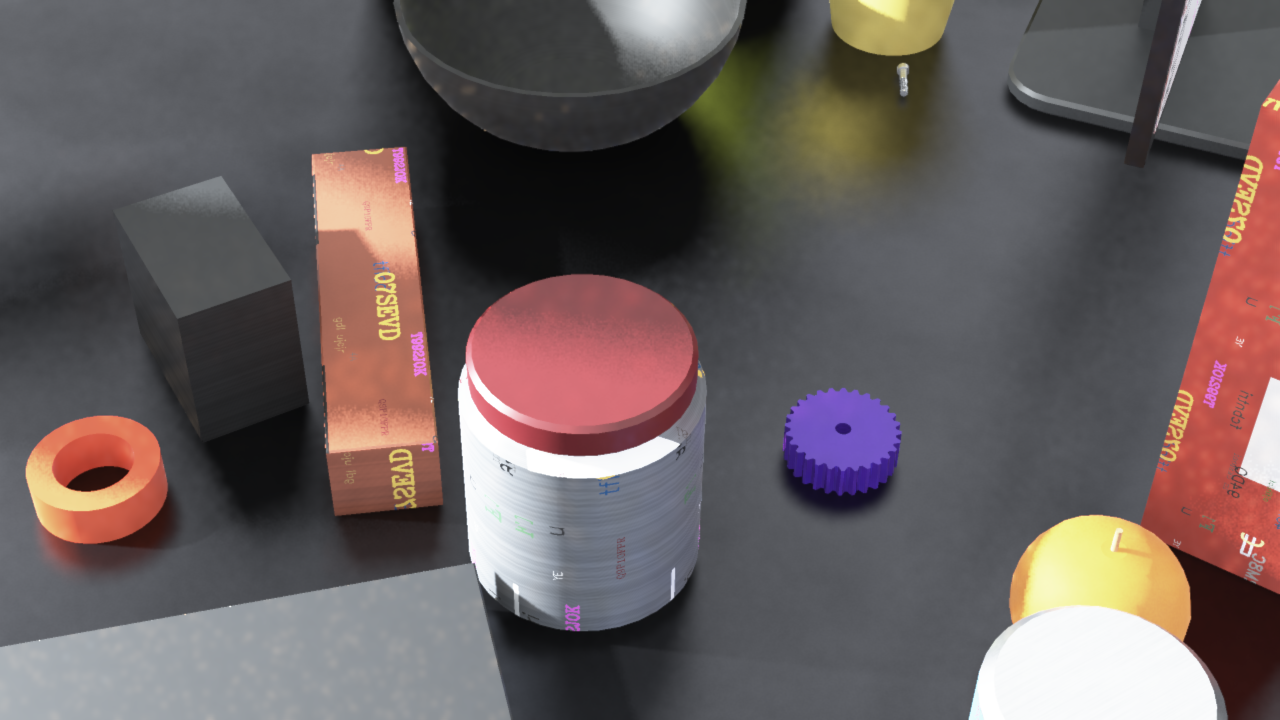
> Do you think the bowl @ (570, 63) or the point at (449, 671) is closer to the camera?
Looks like the point at (449, 671).
> distance from camera to the bolt @ (903, 78)? Roughly is fine.
The depth is 0.98 m.
> Find the distance between the jar @ (583, 451) and the camera. Roughly is fine.
Roughly 0.66 m from the viewpoint.
> The point at (699, 484) — depth? Roughly is fine.
0.71 m or so.
> Does the point at (333, 611) lie farther from the camera than the point at (1212, 137)? Yes or no?
No.
> Report the depth value at the point at (219, 627). Roughly is fine.
Approximately 0.69 m.
> Next, the distance between the point at (333, 611) and the bolt @ (903, 78). Roughly is fine.
That's roughly 0.45 m.
